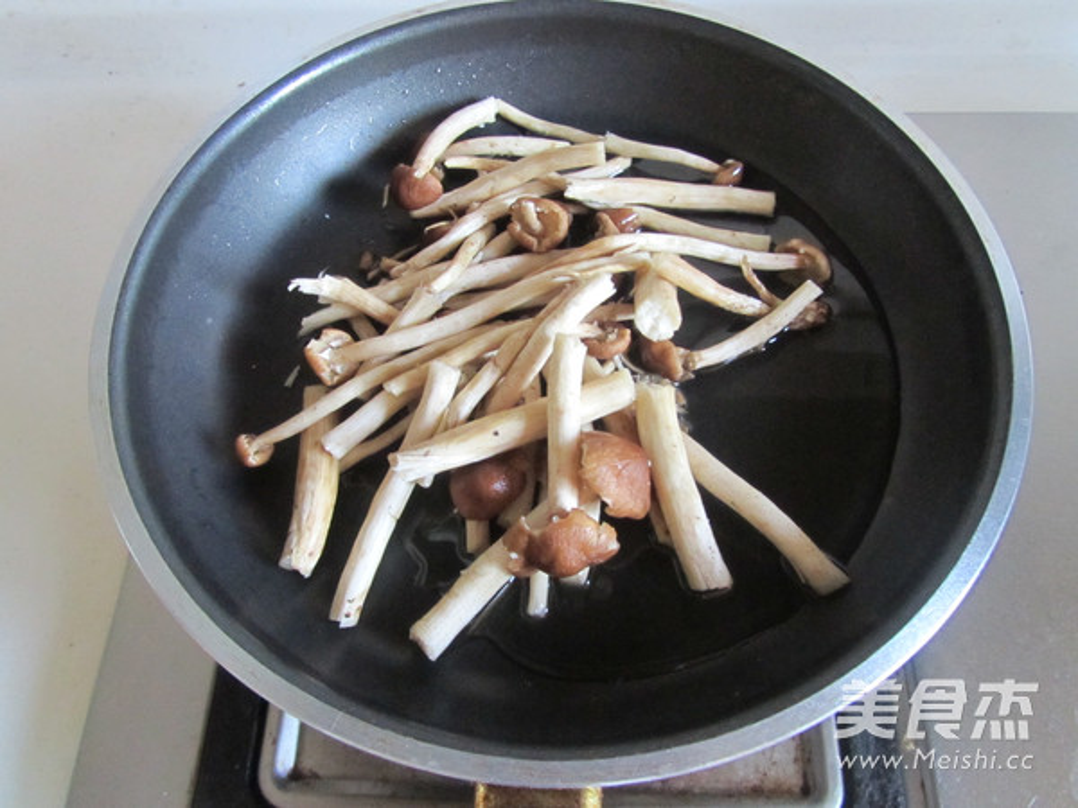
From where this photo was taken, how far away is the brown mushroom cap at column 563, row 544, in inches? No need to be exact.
14in

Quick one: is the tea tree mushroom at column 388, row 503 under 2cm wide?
yep

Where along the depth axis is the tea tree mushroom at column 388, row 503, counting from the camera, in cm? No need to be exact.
39cm

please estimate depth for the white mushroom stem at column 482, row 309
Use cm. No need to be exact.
43cm

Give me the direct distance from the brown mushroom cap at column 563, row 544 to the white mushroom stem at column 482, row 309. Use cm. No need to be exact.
10cm

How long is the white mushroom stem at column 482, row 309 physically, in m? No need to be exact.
0.10m

